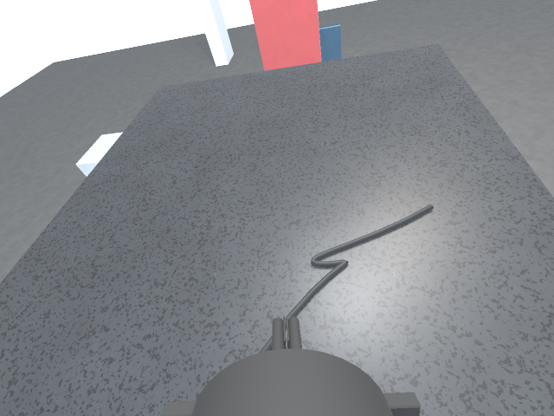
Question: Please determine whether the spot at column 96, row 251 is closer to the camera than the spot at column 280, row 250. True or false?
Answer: False

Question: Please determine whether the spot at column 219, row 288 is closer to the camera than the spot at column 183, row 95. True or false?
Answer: True

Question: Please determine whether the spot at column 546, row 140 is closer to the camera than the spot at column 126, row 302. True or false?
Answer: False

